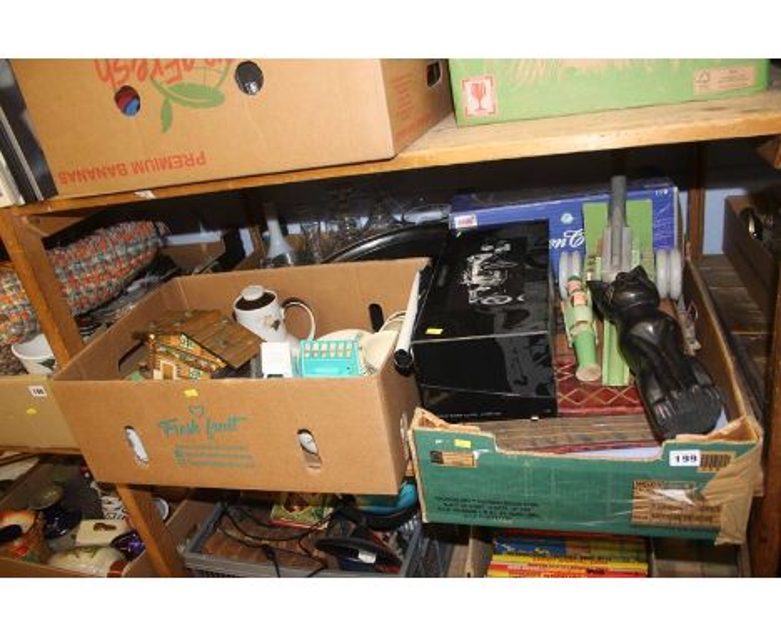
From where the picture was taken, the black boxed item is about 99.5 cm away.
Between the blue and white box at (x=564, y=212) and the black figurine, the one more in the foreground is the black figurine.
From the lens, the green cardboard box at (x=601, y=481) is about 95.0 cm away.
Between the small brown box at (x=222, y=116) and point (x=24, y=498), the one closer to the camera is the small brown box at (x=222, y=116).
